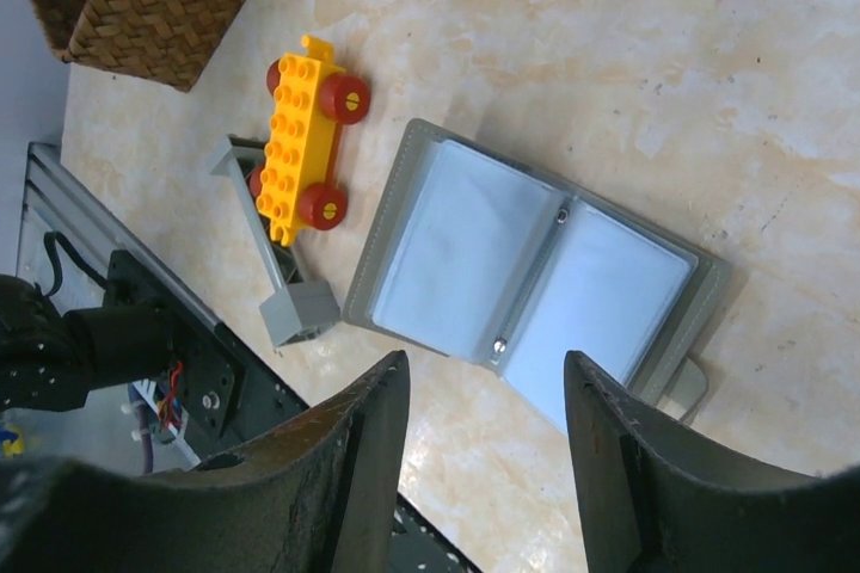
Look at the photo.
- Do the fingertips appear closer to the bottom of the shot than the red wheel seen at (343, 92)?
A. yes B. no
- A. yes
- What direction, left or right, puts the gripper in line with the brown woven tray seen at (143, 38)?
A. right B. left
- B. left
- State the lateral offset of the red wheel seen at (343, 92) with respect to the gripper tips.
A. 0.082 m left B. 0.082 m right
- A. 0.082 m left
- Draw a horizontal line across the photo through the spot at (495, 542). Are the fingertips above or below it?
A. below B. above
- B. above
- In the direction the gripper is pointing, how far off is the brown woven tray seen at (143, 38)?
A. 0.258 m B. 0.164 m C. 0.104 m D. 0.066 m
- A. 0.258 m
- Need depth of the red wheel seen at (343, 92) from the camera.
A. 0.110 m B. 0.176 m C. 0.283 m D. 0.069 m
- C. 0.283 m
